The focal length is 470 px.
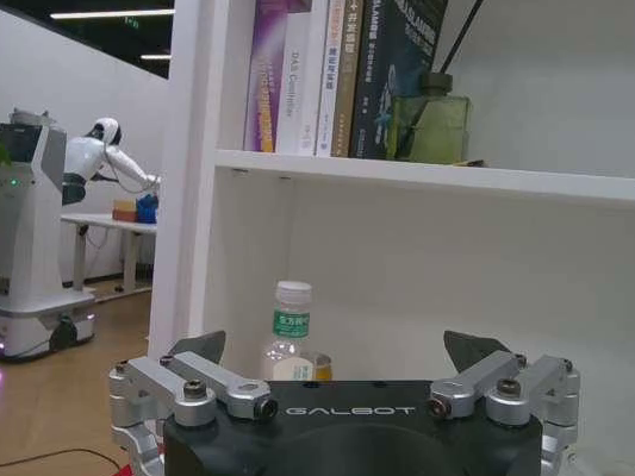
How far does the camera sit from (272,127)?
1.795 ft

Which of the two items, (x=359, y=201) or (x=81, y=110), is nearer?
(x=359, y=201)

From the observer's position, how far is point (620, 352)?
0.595 m

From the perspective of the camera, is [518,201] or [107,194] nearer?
[518,201]

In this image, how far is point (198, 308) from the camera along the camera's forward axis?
521 mm

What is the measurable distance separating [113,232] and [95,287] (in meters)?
0.550

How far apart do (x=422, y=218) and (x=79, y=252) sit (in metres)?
3.443

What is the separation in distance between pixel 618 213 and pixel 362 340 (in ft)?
1.247

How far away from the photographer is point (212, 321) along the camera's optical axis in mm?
541

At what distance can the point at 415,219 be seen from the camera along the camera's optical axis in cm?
67.0

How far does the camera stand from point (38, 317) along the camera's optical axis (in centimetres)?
249.1

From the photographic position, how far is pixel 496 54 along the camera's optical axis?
0.627 meters

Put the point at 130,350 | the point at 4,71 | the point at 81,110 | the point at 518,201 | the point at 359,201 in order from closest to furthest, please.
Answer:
the point at 518,201
the point at 359,201
the point at 130,350
the point at 4,71
the point at 81,110

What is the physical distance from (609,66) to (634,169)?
0.134 meters

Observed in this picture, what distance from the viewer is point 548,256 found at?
24.24 inches

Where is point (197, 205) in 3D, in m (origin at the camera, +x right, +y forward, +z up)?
(-0.210, 0.811, 0.057)

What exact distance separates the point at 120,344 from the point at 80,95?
2.475 meters

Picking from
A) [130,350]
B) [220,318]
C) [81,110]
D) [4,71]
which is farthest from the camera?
[81,110]

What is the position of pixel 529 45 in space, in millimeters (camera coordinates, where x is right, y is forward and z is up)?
(280, 613, 254)

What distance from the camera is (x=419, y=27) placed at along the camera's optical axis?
1.942 feet

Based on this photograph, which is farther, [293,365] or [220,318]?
[220,318]

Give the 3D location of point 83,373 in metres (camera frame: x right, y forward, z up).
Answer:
(-1.222, 2.427, -0.708)

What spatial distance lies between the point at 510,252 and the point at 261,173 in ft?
1.144
